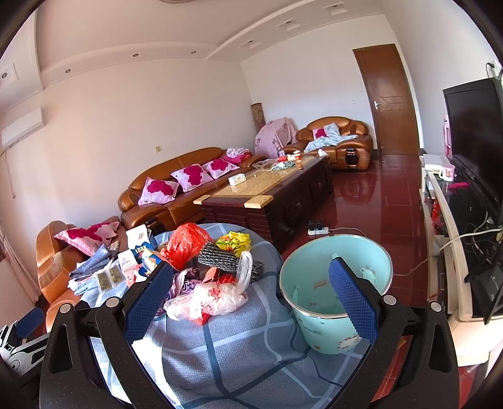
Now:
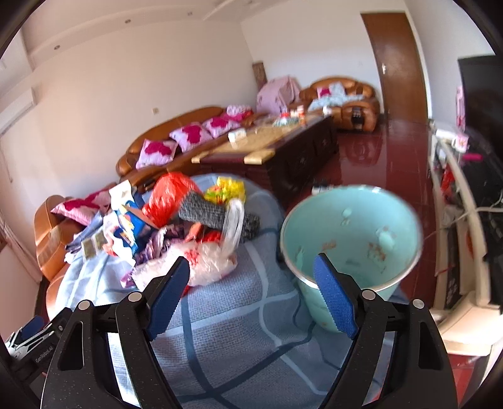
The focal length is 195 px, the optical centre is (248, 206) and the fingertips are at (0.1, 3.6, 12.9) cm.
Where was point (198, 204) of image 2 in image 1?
[214, 252]
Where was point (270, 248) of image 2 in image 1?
[271, 287]
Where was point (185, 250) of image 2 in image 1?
[209, 289]
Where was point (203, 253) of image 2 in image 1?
[223, 291]
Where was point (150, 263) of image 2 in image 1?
[178, 298]
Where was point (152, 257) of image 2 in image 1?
[176, 294]
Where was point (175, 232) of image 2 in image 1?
[193, 273]
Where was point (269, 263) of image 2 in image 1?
[271, 298]
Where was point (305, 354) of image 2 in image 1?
[301, 369]
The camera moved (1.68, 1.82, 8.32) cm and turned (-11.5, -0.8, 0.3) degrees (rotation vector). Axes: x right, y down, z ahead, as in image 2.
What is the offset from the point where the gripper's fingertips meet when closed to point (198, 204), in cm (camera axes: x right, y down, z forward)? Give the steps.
In image 1: (214, 252)
Lens distortion: small
With the camera's turn undone = (214, 252) rotated by (11.5, 0.8, -0.3) degrees = (218, 212)
Disparity in x = 218 - 198 = 20 px
Pixels from centre = 218 - 248 = -30 px
Depth = (focal length * move right - pixels from centre * move ahead) / disparity = (195 * 1.68 - (-30) * 8.32) / 20 = (327.6 - (-249.6)) / 20 = 577.2 / 20 = 28.9 cm
Right of the camera ≈ -7.6 cm
Down from the camera ≈ -0.3 cm
From the fingertips = (right, down, depth) - fingertips = (-7.6, -0.3, 28.9) - (0.1, 3.6, 12.9) = (-7.7, -3.9, 16.0) cm
Between the fingers? no
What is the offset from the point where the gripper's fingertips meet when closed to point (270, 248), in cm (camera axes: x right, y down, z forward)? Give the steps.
In image 1: (271, 287)
Lens distortion: small
With the camera's turn undone = (271, 287) rotated by (11.5, 0.8, -0.3) degrees = (273, 244)
Disparity in y = 244 - 248 = -4 px, too small to triangulate
Estimated depth ≈ 25.9 cm
Right of the camera = (x - centre x) * depth / focal length = (270 - 248) * 25.9 / 195 = 2.9 cm
Down from the camera = (y - centre y) * depth / focal length = (248 - 206) * 25.9 / 195 = 5.6 cm
From the fingertips = (right, down, depth) - fingertips = (2.9, 5.6, 25.9) - (0.1, 3.6, 12.9) = (2.8, 2.0, 13.0) cm
Between the fingers? no
